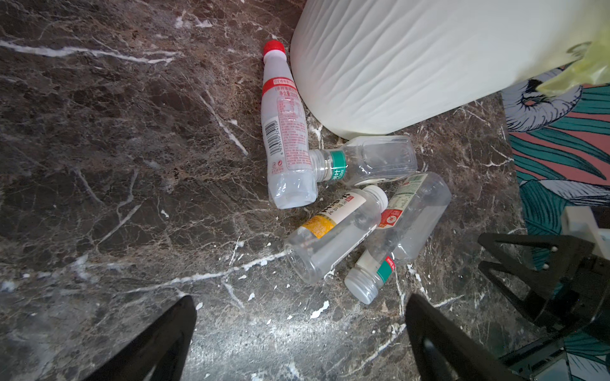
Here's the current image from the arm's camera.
In this image, the depth of the milky red-capped bottle at (285,132) is roughly 23 cm.
The milky red-capped bottle at (285,132) and the green collar at (338,164) sit about 8 cm from each other.
In the comparison between the surface at (425,130) and the yellow-and-white label at (320,225), the closer to the camera is the yellow-and-white label at (320,225).
The green collar at (338,164) lies at roughly 27 cm from the camera.
The surface at (322,105) lies at roughly 29 cm from the camera.
